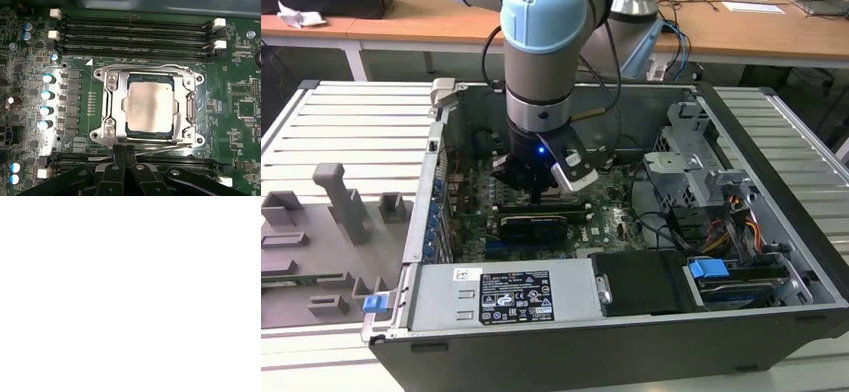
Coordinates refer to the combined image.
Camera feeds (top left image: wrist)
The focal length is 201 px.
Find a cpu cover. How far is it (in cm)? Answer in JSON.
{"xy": [110, 105], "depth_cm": 17.8}
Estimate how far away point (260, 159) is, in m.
0.179
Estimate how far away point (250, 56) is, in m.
0.191
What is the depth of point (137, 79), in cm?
18.1
